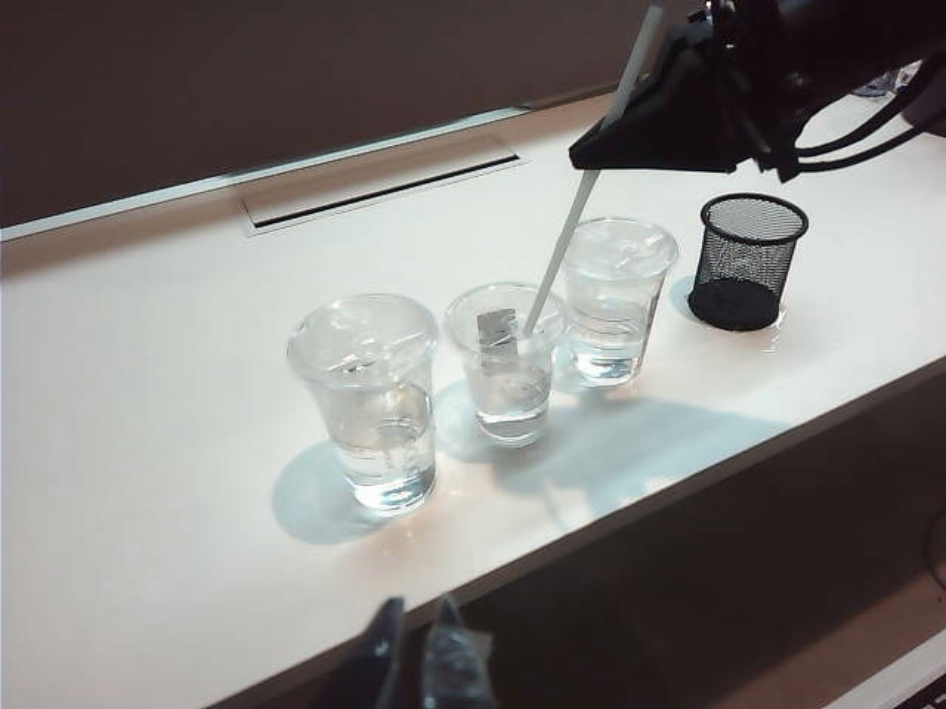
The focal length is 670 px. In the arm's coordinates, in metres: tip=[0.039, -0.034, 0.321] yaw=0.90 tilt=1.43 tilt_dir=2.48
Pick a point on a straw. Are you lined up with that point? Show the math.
Straw: pixel (639, 62)
Spot straight below the gripper: below the image
Error right in the image ≈ 0.084 m
Error up in the image ≈ 0.314 m
Image right, in the arm's axes = (cos(yaw), sin(yaw)) = (cos(0.90), sin(0.90)) = (0.622, 0.783)
Image up, in the arm's axes = (-sin(yaw), cos(yaw)) = (-0.783, 0.622)
Move = error right × image right + error up × image up = 0.084 × (0.622, 0.783) + 0.314 × (-0.783, 0.622) = (-0.194, 0.261) m
Goal = tip + move = (0.039, -0.034) + (-0.194, 0.261) = (-0.155, 0.227) m
Distance to move = √((-0.194)² + 0.261²) = 0.325 m
Lined up (within 0.02 m)? 0.325 ≥ 0.02, so no
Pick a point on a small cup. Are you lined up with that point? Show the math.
Small cup: pixel (507, 365)
Spot straight below the gripper: below the image
Error right in the image ≈ 0.006 m
Error up in the image ≈ 0.316 m
Image right, in the arm's axes = (cos(yaw), sin(yaw)) = (cos(0.90), sin(0.90)) = (0.622, 0.783)
Image up, in the arm's axes = (-sin(yaw), cos(yaw)) = (-0.783, 0.622)
Move = error right × image right + error up × image up = 0.006 × (0.622, 0.783) + 0.316 × (-0.783, 0.622) = (-0.244, 0.201) m
Goal = tip + move = (0.039, -0.034) + (-0.244, 0.201) = (-0.205, 0.167) m
Distance to move = √((-0.244)² + 0.201²) = 0.316 m
Lined up (within 0.02 m)? 0.316 ≥ 0.02, so no
